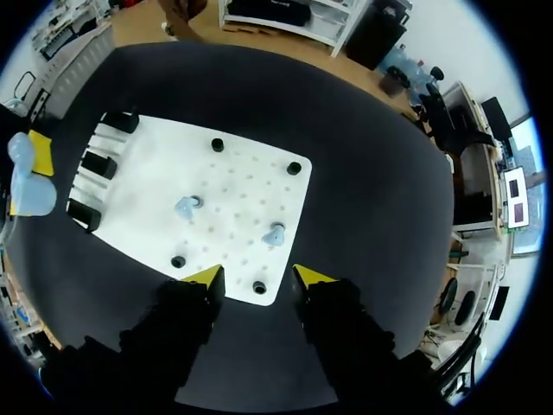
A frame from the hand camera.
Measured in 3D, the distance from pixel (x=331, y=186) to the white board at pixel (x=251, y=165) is 0.091 metres.
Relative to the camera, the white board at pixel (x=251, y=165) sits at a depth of 0.182 metres.
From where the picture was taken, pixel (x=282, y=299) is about 0.171 metres away.
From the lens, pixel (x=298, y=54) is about 1.149 metres away.
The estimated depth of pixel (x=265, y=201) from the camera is 0.179 metres.
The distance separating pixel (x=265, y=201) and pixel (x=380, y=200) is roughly 0.152 metres.
